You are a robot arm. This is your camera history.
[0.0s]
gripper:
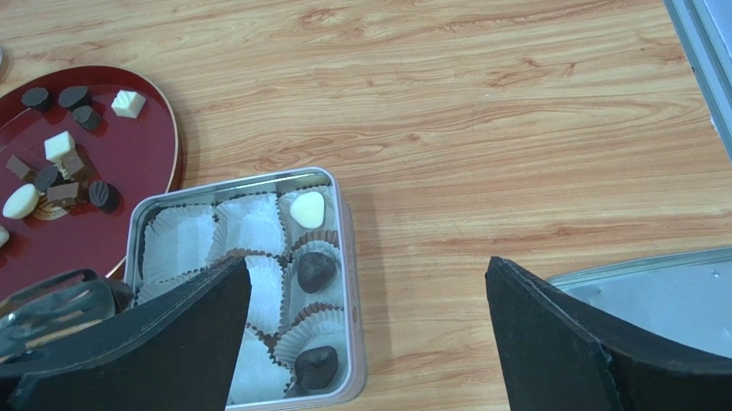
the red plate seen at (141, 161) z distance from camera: 50 centimetres
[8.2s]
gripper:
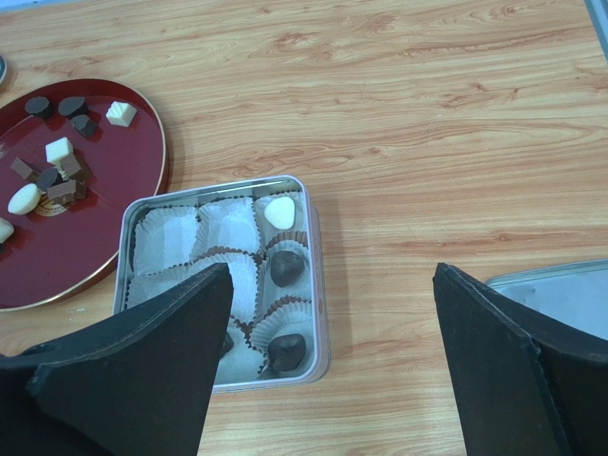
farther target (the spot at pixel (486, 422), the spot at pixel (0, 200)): the spot at pixel (0, 200)
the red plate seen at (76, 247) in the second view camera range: 47 centimetres
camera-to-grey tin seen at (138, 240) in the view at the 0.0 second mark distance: 41 centimetres
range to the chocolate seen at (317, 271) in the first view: 39 centimetres
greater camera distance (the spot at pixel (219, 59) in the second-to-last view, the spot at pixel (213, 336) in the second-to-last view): the spot at pixel (219, 59) in the second-to-last view
